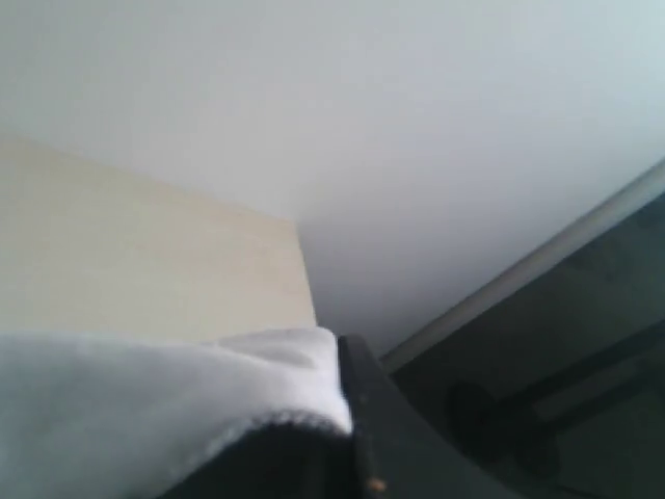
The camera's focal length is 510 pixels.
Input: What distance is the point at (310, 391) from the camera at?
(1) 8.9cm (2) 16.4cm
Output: 1
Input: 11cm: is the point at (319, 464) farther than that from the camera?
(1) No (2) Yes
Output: 1
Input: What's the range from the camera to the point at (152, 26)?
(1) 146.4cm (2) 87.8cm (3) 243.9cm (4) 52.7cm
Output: 4
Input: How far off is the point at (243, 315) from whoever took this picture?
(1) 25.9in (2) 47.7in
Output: 1
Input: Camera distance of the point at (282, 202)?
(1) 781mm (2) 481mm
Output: 1
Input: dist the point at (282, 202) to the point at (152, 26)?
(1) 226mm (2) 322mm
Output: 2
